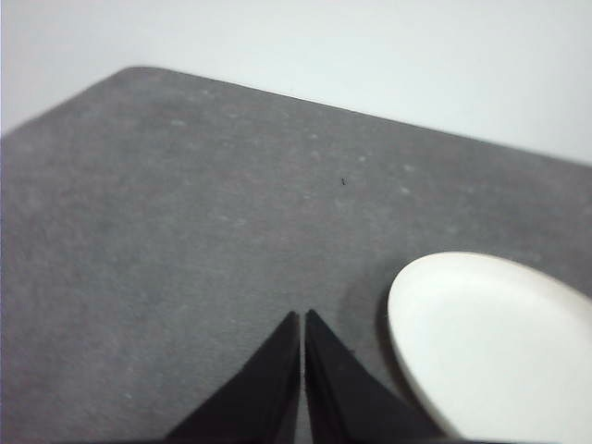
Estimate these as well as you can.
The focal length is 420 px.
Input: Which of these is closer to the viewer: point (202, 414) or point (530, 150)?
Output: Point (202, 414).
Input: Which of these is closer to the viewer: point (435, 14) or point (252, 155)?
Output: Point (252, 155).
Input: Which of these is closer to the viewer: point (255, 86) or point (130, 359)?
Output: Point (130, 359).
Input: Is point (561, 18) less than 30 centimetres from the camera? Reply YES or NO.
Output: NO.
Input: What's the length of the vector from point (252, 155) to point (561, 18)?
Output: 51.3 centimetres.
